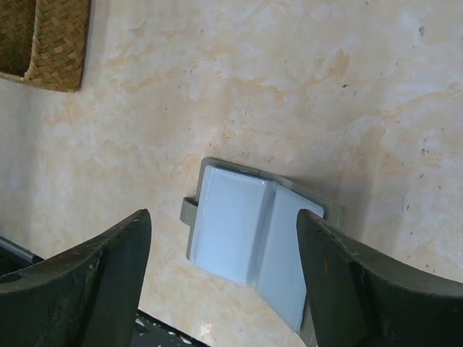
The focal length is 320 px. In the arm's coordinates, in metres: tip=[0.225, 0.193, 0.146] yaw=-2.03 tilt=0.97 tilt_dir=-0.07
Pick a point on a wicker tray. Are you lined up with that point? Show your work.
Wicker tray: pixel (20, 43)
Spot straight below the gripper: (294, 197)
Gap right in the picture ≈ -0.356 m
Gap up in the picture ≈ 0.180 m
Picture right, in the arm's axes = (cos(yaw), sin(yaw)) = (cos(-2.03), sin(-2.03)) = (-0.443, -0.896)
Picture up, in the arm's axes = (-sin(yaw), cos(yaw)) = (0.896, -0.443)
Move = gap right × picture right + gap up × picture up = -0.356 × (-0.443, -0.896) + 0.180 × (0.896, -0.443) = (0.319, 0.239) m
New position = tip + move = (0.225, 0.193) + (0.319, 0.239) = (0.544, 0.432) m
Distance to move = √(0.319² + 0.239²) = 0.399 m
Lined up (within 0.02 m)? 0.399 ≥ 0.02, so no
